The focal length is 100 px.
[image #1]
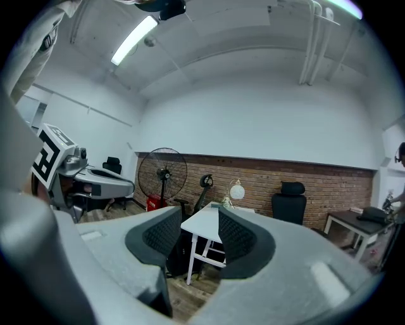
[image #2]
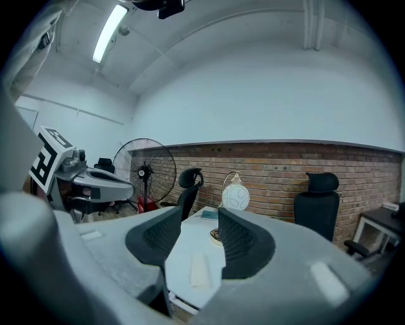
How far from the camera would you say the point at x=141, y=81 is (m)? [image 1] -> The point at x=141, y=81 sits about 1.78 metres away.
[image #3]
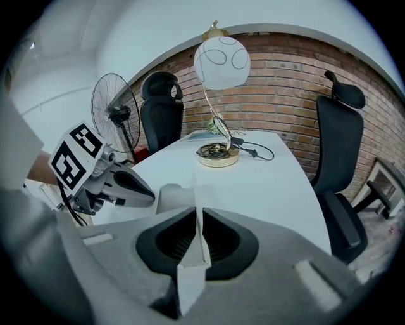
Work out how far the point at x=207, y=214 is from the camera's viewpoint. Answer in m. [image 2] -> It's about 0.77 metres away.
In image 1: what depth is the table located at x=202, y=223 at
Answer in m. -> The depth is 0.71 metres.
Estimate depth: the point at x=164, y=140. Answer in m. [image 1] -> Maybe 1.87 metres.
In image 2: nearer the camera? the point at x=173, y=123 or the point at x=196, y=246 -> It's the point at x=196, y=246.
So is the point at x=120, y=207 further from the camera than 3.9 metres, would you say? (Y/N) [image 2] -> N
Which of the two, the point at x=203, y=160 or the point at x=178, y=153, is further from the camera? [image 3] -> The point at x=178, y=153 is more distant.
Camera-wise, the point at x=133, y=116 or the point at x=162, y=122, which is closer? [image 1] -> The point at x=162, y=122 is closer.
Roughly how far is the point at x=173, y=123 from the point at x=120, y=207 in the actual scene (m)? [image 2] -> I get 2.34 metres.
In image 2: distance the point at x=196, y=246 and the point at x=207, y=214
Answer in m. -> Somewhere around 0.38 metres.
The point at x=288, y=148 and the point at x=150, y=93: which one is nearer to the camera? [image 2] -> The point at x=288, y=148 is nearer.
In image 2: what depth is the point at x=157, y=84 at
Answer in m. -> The camera is 1.79 metres from the point at x=157, y=84.
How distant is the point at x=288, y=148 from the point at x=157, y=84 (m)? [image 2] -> Just about 2.72 metres.
